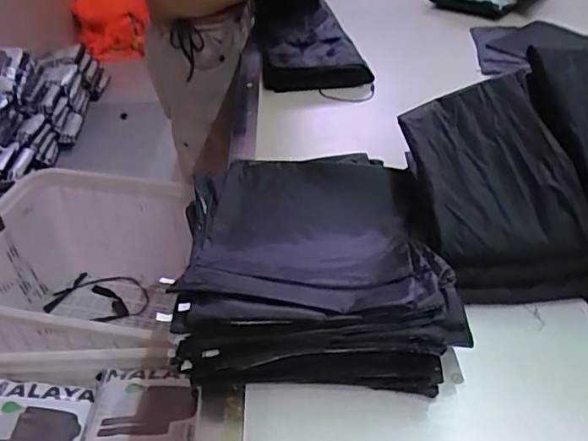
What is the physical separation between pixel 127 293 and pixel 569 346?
140.9 cm

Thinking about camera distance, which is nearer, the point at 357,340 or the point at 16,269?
the point at 357,340

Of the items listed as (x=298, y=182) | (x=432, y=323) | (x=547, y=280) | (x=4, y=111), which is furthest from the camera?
(x=4, y=111)

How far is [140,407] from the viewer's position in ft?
3.323

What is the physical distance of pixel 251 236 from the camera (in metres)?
0.761

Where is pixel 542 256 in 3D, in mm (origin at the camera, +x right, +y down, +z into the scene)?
(301, 43, 651)

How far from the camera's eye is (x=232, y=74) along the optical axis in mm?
1315

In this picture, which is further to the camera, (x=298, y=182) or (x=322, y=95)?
(x=322, y=95)

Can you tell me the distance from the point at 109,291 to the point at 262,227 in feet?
3.769

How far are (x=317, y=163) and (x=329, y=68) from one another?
0.401 m

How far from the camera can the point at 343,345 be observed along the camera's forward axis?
55.8 centimetres

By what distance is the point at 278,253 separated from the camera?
68.8 centimetres

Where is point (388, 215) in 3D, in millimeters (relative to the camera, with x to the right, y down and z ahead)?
(135, -8, 773)

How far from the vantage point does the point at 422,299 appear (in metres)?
0.571

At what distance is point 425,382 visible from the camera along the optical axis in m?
0.574

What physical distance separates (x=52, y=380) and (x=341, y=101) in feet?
2.812

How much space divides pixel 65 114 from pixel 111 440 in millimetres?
1732

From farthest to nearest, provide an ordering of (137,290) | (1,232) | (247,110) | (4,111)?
(4,111) → (137,290) → (1,232) → (247,110)

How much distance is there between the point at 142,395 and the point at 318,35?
92.4cm

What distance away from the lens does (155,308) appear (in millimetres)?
1656

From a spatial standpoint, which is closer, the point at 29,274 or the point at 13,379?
the point at 13,379

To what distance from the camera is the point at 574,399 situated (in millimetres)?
581

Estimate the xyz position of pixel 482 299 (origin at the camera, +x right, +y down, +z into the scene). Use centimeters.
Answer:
(23.7, 9.9, 67.7)
